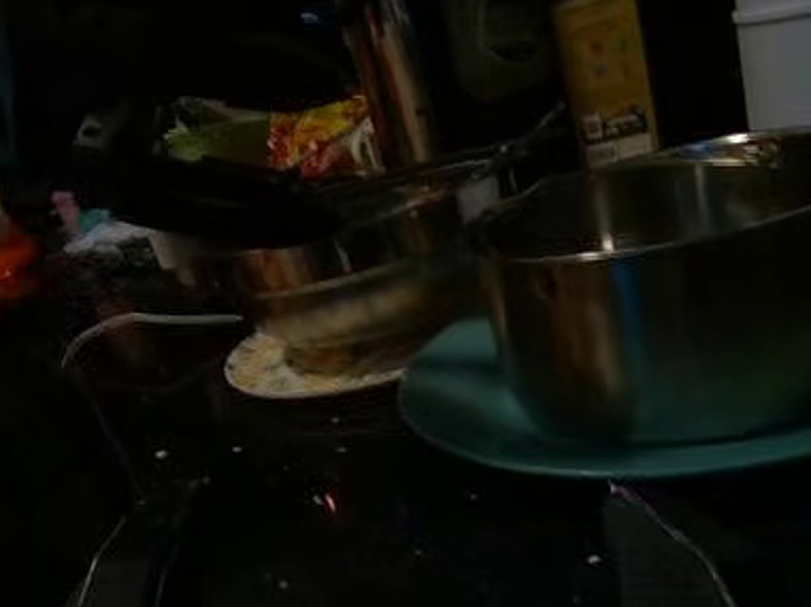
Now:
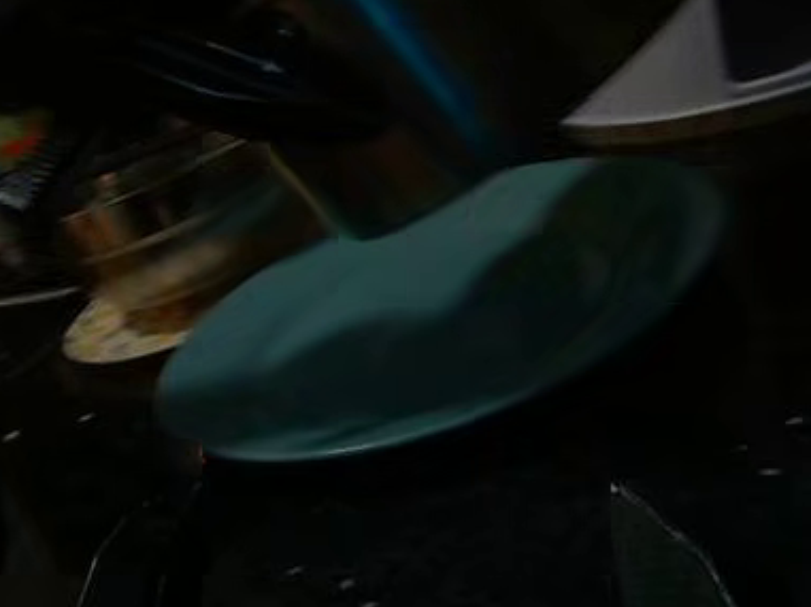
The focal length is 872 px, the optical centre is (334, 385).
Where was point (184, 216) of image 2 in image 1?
[367, 264]
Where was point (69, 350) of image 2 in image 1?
[229, 376]
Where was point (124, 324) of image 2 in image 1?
[284, 360]
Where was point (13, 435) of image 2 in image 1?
[162, 454]
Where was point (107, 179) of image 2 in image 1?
hidden
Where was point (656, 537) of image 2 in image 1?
on the gripper
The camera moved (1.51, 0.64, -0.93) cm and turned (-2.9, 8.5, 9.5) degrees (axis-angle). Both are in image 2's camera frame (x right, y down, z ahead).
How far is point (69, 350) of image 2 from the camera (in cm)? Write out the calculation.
In image 1: (229, 376)
Lens distortion: small
Without the rotation = (229, 376) rotated by (2.9, -8.5, -9.5) degrees = (91, 360)
Disparity in x = 91 - 69 = 22 px
Pixels from centre = 91 - 334 = -243 px
Depth = (focal length · move right - pixels from centre · move ahead) / disparity = (872 · 1.51 - (-243) · (-0.93)) / 22 = (1316.72 - 225.99) / 22 = 1090.73 / 22 = 49.6 cm
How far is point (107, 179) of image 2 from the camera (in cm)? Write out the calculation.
In image 1: hidden, so can't triangulate
Estimated depth ≈ 42.9 cm
